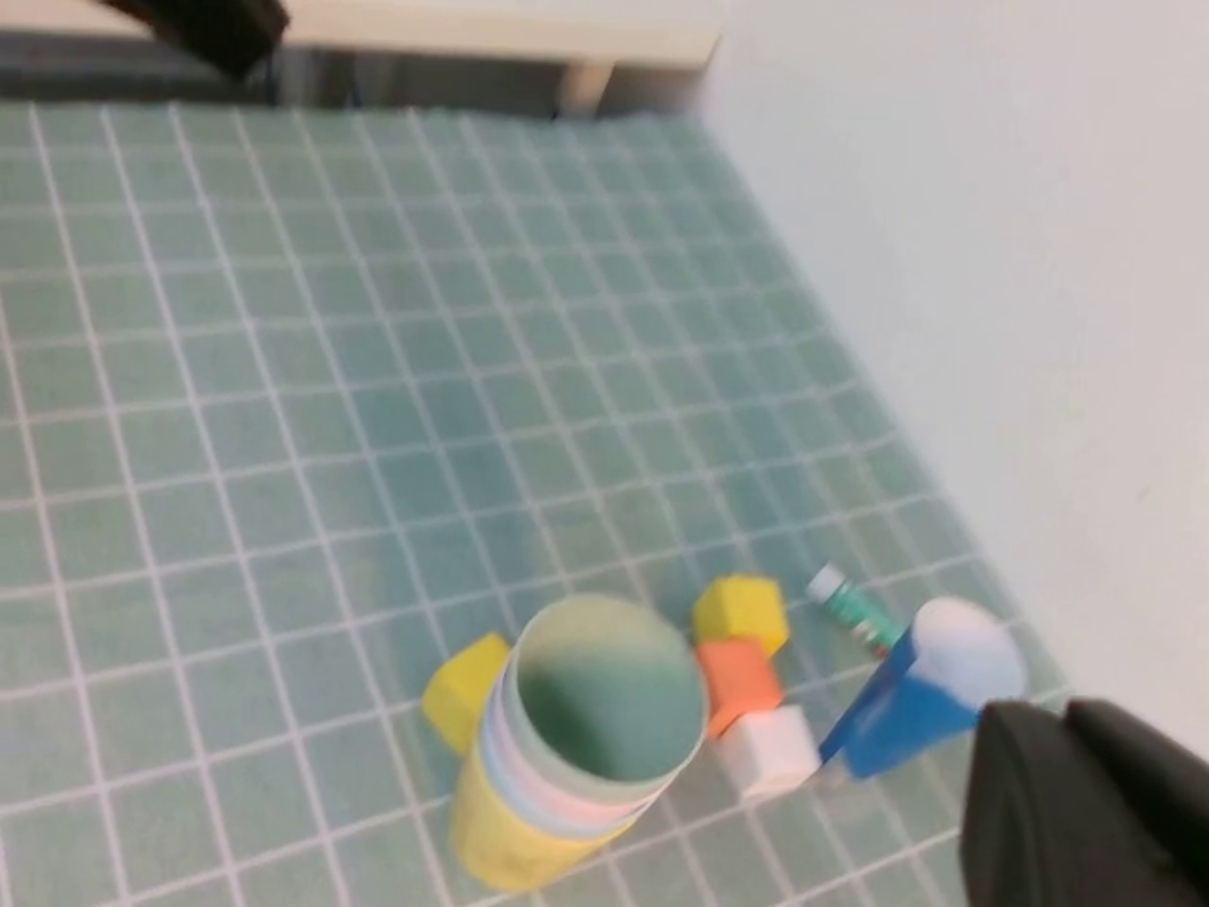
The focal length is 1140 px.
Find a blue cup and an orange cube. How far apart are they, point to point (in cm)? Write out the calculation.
Blue cup: at (954, 662), depth: about 52.1 cm
Orange cube: at (741, 679), depth: about 57.2 cm
Gap across the image: about 9.2 cm
Depth gap = 57.2 - 52.1 = 5.1 cm
Distance = sqrt(gap across the image^2 + depth gap^2) = sqrt(9.2^2 + 5.1^2) = 10.5 cm
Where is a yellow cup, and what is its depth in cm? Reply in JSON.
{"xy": [510, 855], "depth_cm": 46.4}
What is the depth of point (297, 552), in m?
0.575
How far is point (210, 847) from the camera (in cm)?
47.6
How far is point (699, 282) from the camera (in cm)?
83.1
